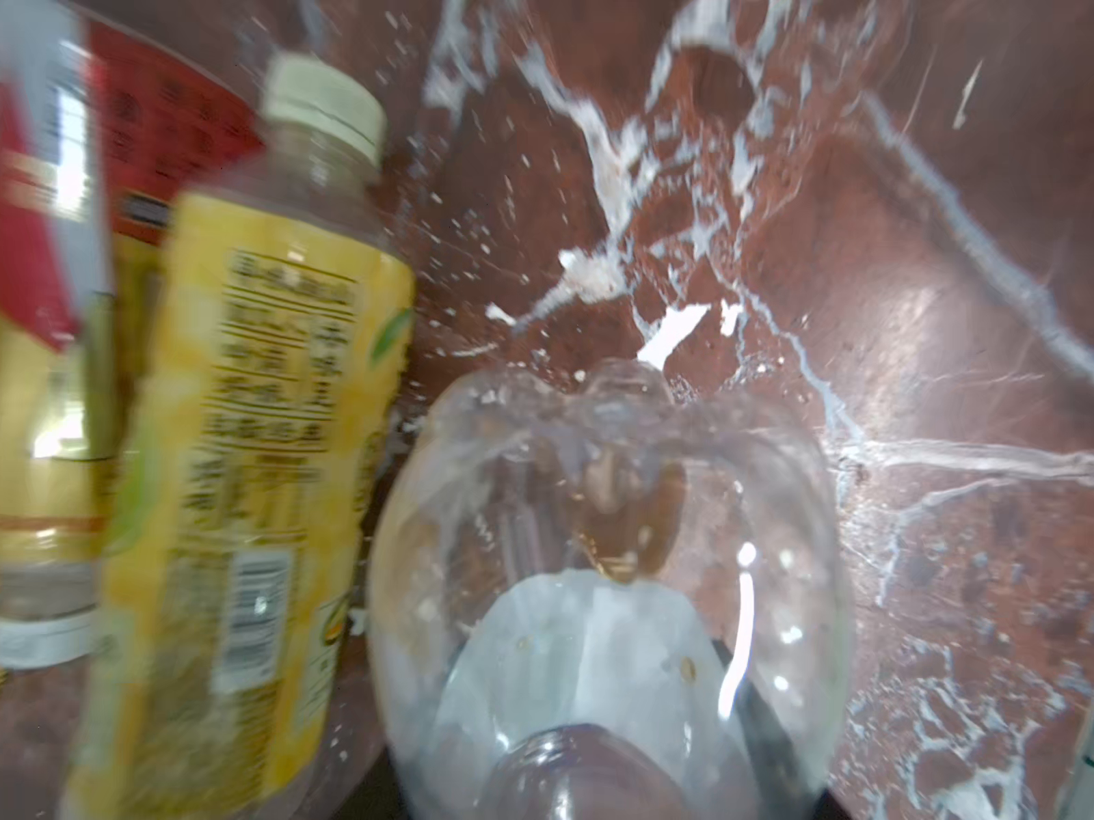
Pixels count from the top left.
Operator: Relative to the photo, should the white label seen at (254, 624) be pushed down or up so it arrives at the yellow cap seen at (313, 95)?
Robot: up
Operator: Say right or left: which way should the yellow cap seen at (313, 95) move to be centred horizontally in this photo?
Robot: right
